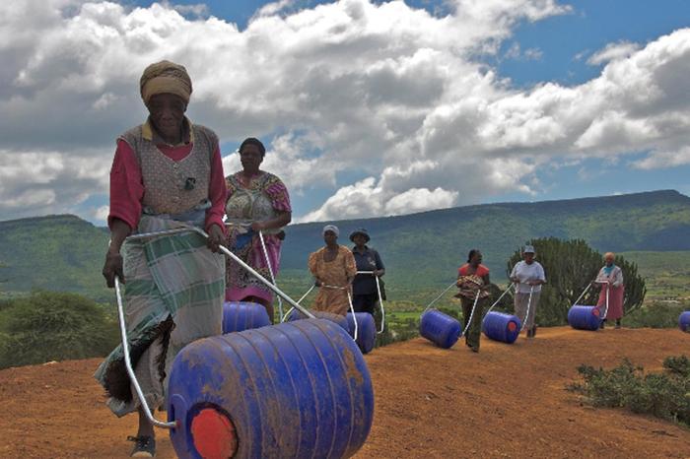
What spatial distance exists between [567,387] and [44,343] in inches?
396

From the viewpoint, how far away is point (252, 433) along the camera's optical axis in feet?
7.86

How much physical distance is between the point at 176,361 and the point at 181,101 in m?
1.41

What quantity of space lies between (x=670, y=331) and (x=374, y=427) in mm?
14841

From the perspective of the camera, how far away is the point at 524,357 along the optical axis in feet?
37.9

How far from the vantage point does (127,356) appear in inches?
112

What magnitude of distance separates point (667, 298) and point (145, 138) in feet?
243

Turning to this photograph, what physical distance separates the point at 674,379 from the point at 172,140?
29.2 ft

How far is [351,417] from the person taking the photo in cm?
262

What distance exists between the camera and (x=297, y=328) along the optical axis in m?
2.69

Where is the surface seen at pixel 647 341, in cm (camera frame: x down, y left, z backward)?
(245, -661, -1476)

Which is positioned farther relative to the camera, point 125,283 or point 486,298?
point 486,298

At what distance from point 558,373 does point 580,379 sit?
59 cm

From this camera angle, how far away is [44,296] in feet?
48.4

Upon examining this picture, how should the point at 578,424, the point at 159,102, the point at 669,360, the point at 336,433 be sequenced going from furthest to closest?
the point at 669,360
the point at 578,424
the point at 159,102
the point at 336,433

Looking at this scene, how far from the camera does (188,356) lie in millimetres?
2611

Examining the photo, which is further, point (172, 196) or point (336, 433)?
point (172, 196)

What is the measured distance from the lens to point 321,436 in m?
2.53

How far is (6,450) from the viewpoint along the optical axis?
12.9ft

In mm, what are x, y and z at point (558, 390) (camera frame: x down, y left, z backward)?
(2116, -2802, -8852)

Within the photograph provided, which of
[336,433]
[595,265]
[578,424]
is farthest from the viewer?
[595,265]

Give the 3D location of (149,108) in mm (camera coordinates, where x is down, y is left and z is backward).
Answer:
(-616, 999, -3441)

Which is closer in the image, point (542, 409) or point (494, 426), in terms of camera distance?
point (494, 426)
